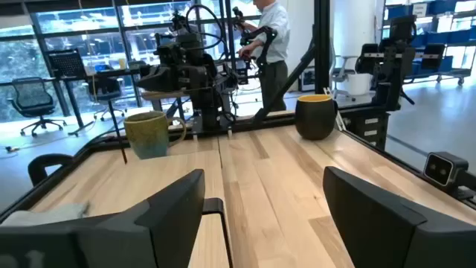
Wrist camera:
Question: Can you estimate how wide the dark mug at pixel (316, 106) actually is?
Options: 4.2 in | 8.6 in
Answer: 4.2 in

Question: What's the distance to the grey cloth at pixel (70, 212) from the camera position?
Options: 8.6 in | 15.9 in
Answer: 15.9 in

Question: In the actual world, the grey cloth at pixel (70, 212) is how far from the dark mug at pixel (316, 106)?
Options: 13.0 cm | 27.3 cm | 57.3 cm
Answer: 57.3 cm

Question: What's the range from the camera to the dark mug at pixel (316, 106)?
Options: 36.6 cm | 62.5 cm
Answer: 62.5 cm

